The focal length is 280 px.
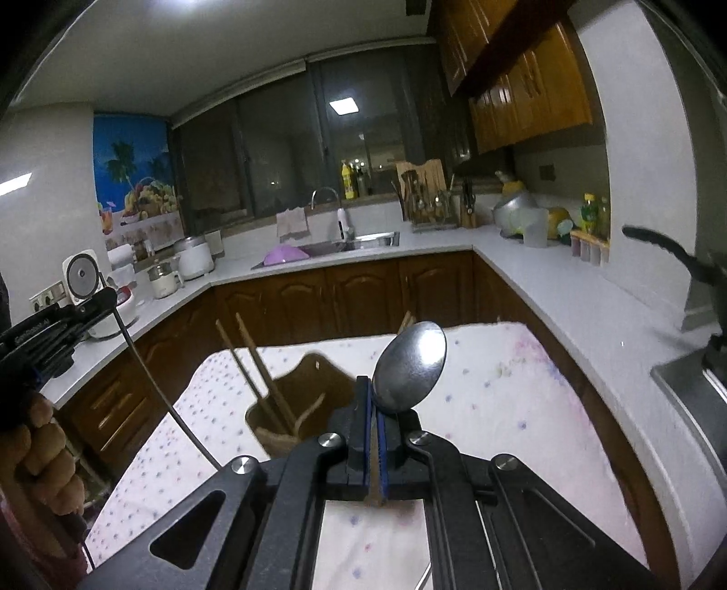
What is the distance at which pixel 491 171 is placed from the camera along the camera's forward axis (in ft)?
5.264

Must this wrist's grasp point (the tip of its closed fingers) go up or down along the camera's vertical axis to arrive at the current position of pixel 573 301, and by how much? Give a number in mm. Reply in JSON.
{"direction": "up", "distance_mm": 62}

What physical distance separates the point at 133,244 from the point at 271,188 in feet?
3.661

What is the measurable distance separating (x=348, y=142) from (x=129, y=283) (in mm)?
1729

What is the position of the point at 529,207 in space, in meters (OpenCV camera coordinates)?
(0.697, -0.453, 1.015)

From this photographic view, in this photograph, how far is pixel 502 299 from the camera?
2.826 ft

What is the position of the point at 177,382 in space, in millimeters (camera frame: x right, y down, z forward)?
(-931, 344, 1101)

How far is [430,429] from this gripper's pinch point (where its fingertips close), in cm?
30.3

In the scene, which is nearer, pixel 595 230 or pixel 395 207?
pixel 595 230

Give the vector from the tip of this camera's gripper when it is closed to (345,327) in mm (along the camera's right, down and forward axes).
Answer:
(-123, 44, 1316)

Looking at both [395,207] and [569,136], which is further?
[395,207]

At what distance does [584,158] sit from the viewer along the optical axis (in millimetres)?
812

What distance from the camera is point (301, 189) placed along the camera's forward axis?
72.39 inches

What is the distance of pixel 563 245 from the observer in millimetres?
962

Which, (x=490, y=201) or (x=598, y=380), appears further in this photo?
(x=490, y=201)

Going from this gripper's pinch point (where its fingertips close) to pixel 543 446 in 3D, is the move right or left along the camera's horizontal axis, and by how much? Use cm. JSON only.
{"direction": "right", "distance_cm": 23.9}

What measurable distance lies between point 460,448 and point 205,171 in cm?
249.9

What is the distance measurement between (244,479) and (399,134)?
2013mm

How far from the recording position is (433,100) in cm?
147.1

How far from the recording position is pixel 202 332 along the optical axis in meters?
1.333

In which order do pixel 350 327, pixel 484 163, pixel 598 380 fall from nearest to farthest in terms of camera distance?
pixel 598 380, pixel 350 327, pixel 484 163

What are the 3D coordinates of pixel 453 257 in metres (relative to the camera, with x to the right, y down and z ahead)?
(0.389, -0.253, 1.238)

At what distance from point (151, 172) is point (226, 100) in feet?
2.750

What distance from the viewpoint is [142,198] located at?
4.781 feet

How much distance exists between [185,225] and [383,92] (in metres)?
1.917

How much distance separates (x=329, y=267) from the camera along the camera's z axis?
1323mm

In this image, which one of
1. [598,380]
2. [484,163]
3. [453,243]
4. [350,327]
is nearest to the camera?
[598,380]
